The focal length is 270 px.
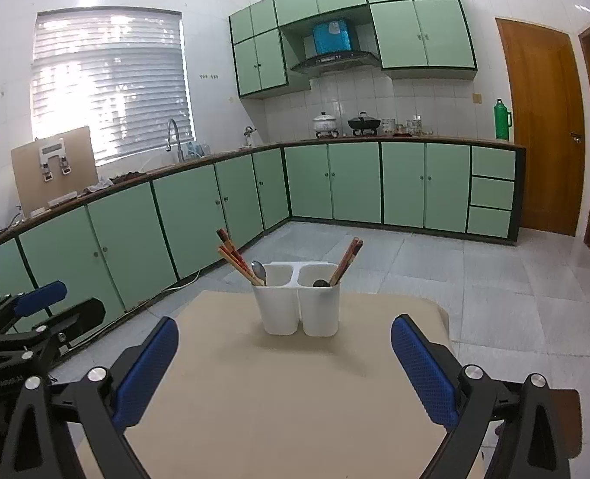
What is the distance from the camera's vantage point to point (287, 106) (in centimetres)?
280.0

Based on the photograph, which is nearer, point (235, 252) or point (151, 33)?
point (235, 252)

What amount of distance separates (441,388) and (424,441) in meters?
0.30

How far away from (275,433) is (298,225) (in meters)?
2.29

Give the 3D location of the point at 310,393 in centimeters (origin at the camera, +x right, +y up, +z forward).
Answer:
(2.6, -23.2, 35.3)

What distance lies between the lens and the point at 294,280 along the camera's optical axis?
1.427 feet

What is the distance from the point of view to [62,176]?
1025 mm

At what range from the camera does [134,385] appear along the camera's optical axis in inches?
2.74

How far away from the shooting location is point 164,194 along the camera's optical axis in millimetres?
1466

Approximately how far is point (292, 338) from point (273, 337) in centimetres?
3.7

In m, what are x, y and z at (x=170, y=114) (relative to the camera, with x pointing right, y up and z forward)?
(-1.061, 1.077, 1.915)

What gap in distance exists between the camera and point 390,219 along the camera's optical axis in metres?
2.15

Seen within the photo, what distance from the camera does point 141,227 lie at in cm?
136.3

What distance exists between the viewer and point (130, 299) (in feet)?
4.38

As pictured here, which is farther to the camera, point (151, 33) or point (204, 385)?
point (151, 33)

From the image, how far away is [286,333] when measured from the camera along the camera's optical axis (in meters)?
0.48

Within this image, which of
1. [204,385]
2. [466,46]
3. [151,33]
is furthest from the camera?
[151,33]

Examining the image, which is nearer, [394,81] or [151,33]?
[151,33]

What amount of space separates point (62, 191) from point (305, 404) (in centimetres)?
157.6

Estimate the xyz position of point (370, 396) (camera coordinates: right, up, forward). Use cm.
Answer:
(11.4, -23.1, 33.1)

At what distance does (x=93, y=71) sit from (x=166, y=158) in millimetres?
1017

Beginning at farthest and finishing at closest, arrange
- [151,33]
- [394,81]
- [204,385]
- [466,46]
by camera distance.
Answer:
1. [394,81]
2. [151,33]
3. [466,46]
4. [204,385]

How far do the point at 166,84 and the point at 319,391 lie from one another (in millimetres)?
2428
